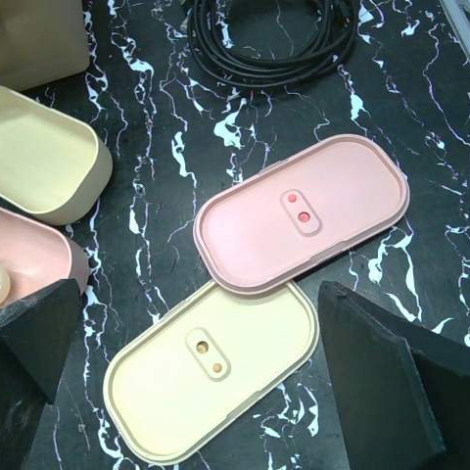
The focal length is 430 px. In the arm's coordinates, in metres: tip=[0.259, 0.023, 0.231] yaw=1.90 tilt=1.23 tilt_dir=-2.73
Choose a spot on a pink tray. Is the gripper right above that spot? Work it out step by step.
Pink tray: pixel (41, 258)
Where the gripper would land: (265, 348)
Offset right in the picture ≈ -0.214 m
Offset up in the picture ≈ 0.093 m
Picture right, in the arm's axes = (cos(yaw), sin(yaw)) = (cos(1.90), sin(1.90)) = (-0.323, 0.946)
Picture up, in the arm's axes = (-sin(yaw), cos(yaw)) = (-0.946, -0.323)
Move = offset right × picture right + offset up × picture up = -0.214 × (-0.323, 0.946) + 0.093 × (-0.946, -0.323) = (-0.019, -0.232) m
Goal = tip + move = (0.259, 0.023) + (-0.019, -0.232) = (0.240, -0.209) m
Distance to move = √((-0.019)² + (-0.232)²) = 0.233 m
Lined up (within 0.02 m)? 0.233 ≥ 0.02, so no
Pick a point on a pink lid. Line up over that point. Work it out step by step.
Pink lid: pixel (321, 201)
Where the gripper would land: (265, 348)
Offset right in the picture ≈ 0.057 m
Offset up in the picture ≈ 0.125 m
Picture right, in the arm's axes = (cos(yaw), sin(yaw)) = (cos(1.90), sin(1.90)) = (-0.323, 0.946)
Picture up, in the arm's axes = (-sin(yaw), cos(yaw)) = (-0.946, -0.323)
Move = offset right × picture right + offset up × picture up = 0.057 × (-0.323, 0.946) + 0.125 × (-0.946, -0.323) = (-0.137, 0.014) m
Goal = tip + move = (0.259, 0.023) + (-0.137, 0.014) = (0.122, 0.037) m
Distance to move = √((-0.137)² + 0.014²) = 0.138 m
Lined up before moving (within 0.02 m)? 0.138 ≥ 0.02, so no
